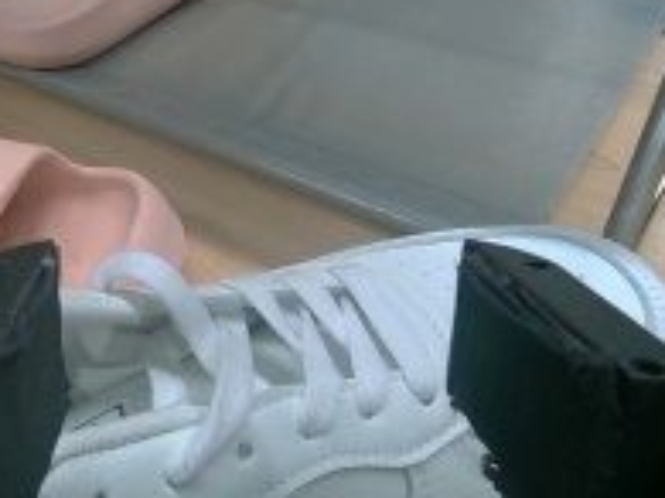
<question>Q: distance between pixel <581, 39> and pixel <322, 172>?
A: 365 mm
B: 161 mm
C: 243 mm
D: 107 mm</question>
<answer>B</answer>
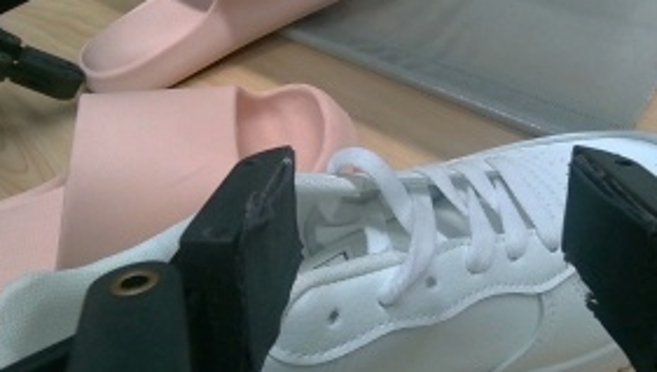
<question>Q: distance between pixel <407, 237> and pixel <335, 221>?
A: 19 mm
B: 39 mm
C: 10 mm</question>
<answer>B</answer>
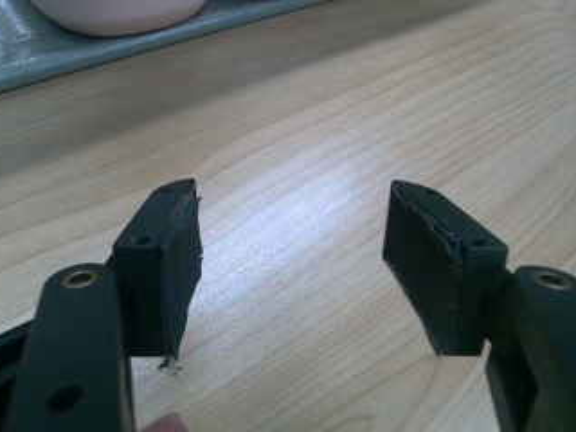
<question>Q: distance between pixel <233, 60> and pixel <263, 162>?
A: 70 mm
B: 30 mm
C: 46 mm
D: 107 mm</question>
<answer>A</answer>
